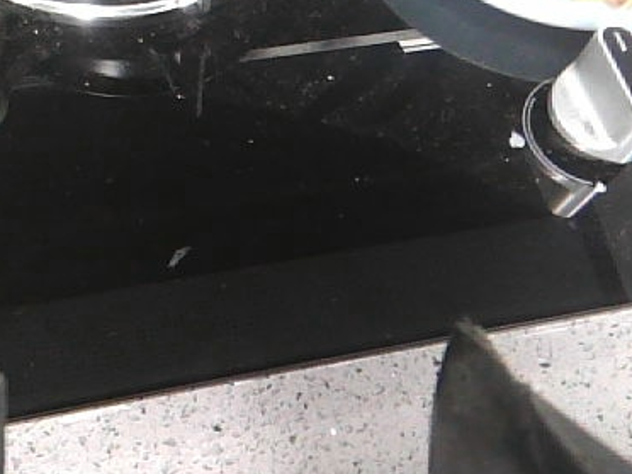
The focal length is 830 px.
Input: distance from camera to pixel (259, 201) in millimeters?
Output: 305
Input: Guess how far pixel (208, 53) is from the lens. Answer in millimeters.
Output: 330
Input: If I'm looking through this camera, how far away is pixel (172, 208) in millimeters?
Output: 298
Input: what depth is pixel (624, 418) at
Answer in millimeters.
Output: 293
